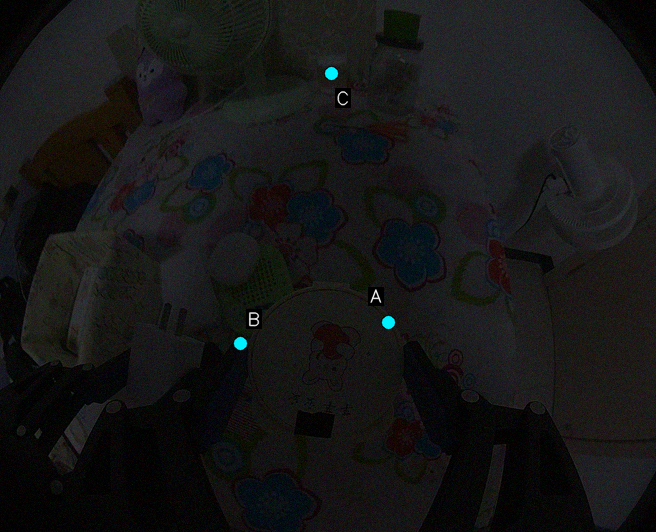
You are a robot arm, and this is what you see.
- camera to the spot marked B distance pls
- It's roughly 109 mm from the lens.
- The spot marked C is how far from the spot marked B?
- 457 mm or so.
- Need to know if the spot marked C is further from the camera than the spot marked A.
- yes
